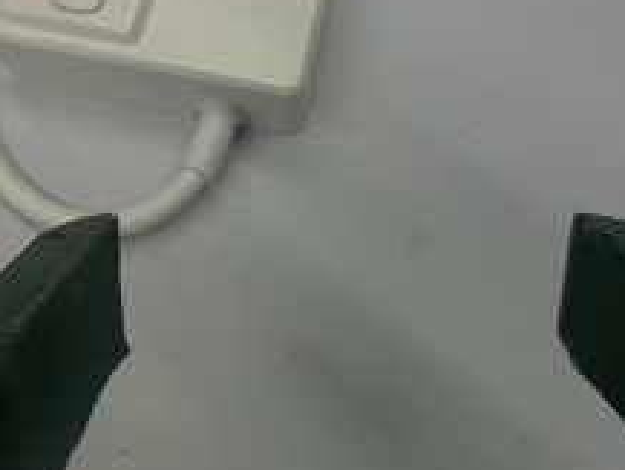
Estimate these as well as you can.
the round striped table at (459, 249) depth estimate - Round striped table not found.
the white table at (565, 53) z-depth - 0.188 m.
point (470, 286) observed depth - 0.170 m.
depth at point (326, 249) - 0.170 m.
